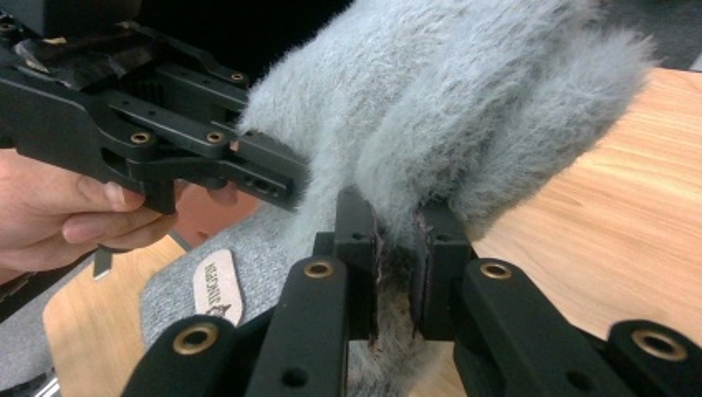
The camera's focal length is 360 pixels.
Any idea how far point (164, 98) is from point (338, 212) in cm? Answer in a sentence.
A string stretched from point (164, 98) to point (338, 212) would measure 11.8 centimeters.
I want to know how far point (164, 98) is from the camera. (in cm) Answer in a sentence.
The distance from the camera to point (164, 98) is 15.9 centimeters.
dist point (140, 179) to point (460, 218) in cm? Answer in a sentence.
In the real scene, point (140, 179) and point (460, 218) are separated by 10.1 centimeters, point to point.
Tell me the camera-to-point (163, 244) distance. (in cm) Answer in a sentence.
In this image, the depth of point (163, 244) is roughly 41.8 centimeters.
